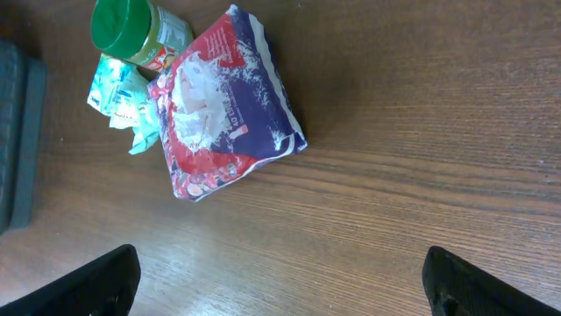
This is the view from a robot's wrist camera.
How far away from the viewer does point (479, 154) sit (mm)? Maybe 188 millimeters.
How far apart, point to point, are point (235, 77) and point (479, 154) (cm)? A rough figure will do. Roughly 18 centimeters.
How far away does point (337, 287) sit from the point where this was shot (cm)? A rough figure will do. It's about 23 centimeters away.
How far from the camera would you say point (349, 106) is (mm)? Roughly 236 millimeters.
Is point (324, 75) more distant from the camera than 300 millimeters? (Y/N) N
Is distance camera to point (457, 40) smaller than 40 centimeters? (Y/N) Y
